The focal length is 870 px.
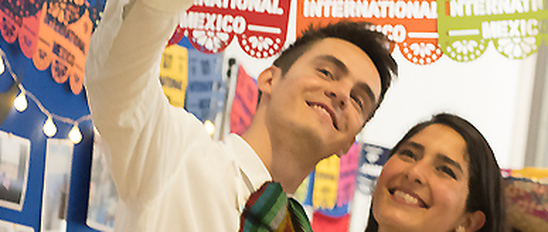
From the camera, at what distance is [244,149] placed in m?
1.65

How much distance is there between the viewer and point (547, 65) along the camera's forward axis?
6825 millimetres

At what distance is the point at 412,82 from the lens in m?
5.16

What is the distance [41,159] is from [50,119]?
0.33 ft

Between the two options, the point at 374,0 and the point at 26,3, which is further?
the point at 374,0

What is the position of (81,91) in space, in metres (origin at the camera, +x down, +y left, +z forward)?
(-0.07, 0.51, 2.29)

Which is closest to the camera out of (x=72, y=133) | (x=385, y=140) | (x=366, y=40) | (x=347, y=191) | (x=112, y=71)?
(x=112, y=71)

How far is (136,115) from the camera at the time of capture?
136 centimetres

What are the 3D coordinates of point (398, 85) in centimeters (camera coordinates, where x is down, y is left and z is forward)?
(-18, -75, 520)

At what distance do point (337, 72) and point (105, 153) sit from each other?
55 centimetres

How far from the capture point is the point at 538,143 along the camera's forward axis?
6.70m

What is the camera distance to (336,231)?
13.3 feet

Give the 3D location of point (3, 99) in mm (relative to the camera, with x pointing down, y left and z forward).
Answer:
(-36, 599, 1934)

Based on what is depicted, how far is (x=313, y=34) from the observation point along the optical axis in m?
1.91

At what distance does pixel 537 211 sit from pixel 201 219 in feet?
4.02

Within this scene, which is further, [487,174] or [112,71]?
[487,174]

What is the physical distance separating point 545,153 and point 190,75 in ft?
15.2

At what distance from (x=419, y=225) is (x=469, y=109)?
3726mm

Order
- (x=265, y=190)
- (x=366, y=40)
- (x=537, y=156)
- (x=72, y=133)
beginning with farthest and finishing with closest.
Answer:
1. (x=537, y=156)
2. (x=72, y=133)
3. (x=366, y=40)
4. (x=265, y=190)

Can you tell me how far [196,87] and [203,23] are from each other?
0.50m

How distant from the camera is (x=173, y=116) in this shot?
1527 millimetres

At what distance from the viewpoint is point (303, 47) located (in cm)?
186
